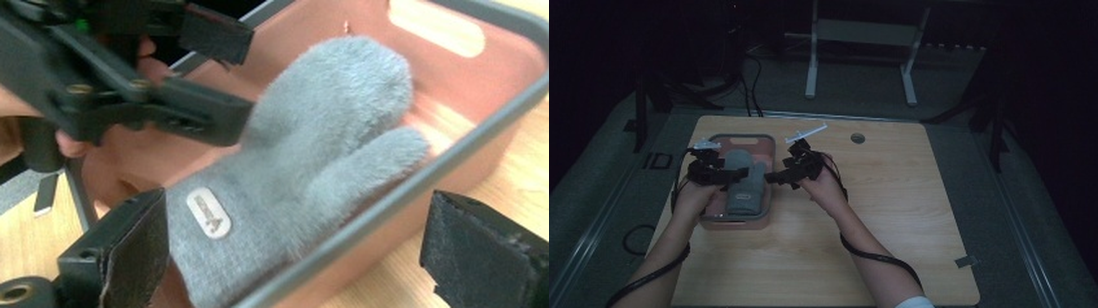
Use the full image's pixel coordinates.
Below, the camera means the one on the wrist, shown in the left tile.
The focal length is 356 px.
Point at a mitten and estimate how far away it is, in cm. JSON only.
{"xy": [307, 171], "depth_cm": 21.6}
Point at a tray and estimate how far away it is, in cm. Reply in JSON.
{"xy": [486, 90], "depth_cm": 23.2}
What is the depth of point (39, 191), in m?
0.378
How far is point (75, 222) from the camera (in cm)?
33.7
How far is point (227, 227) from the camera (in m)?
0.204
